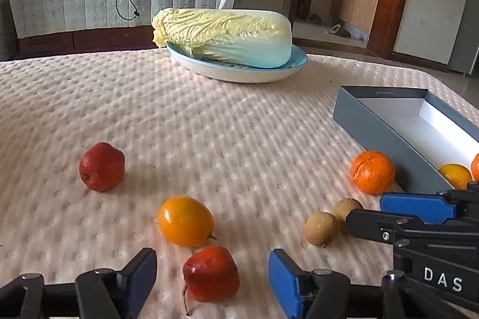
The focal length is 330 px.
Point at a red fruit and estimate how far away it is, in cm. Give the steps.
Location: (102, 166)
Endpoints: (84, 182), (121, 151)
Apparent size = √((121 - 84)² + (182 - 151)²) = 48 px
Real size ≈ 3.6 cm
Depth = focal length × real size / apparent size = 330 × 3.6 / 48 = 24.8 cm
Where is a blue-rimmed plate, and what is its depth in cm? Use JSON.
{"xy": [218, 70], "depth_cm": 38.7}
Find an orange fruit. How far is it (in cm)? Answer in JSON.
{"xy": [372, 171], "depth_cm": 25.4}
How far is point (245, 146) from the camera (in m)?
0.308
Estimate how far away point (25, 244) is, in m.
0.194
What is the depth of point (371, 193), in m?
0.263
